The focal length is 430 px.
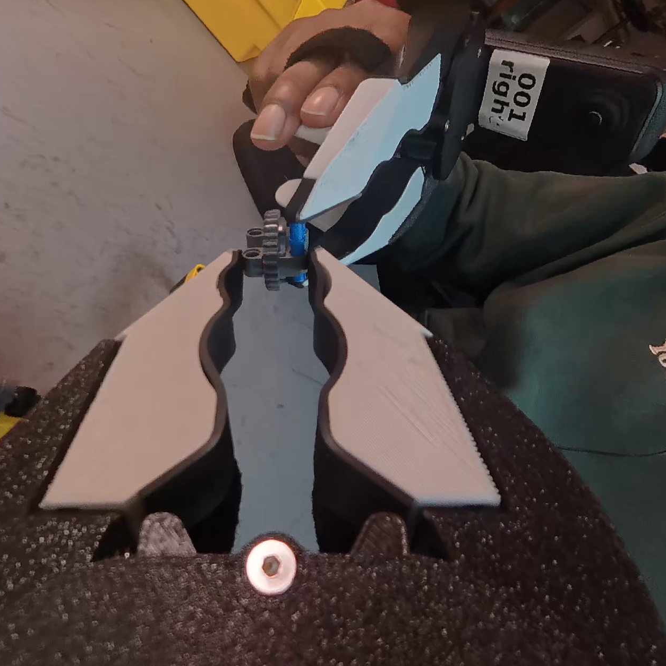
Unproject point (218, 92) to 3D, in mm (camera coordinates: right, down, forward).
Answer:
(-94, -194, 317)

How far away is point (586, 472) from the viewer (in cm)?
28.3

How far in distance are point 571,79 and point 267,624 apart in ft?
0.782

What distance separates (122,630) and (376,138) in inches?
5.81

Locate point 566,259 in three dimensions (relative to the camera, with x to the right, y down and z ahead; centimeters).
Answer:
(20.3, -6.9, 40.6)

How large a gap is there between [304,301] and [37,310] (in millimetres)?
165

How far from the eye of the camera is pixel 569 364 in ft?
1.030

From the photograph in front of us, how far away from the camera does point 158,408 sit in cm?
7.6

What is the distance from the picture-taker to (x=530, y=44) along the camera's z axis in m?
0.209

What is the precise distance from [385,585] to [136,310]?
16.6 cm

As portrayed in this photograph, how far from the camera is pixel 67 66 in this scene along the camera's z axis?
8.20 inches

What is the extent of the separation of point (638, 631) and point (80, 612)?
2.54 inches

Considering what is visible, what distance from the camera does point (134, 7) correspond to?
278 mm

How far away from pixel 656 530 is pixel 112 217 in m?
0.325

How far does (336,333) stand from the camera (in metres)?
0.100

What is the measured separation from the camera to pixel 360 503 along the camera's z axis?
0.246 feet

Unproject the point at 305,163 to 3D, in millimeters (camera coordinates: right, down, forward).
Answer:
(-17, -97, 232)

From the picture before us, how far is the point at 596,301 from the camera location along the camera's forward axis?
341mm
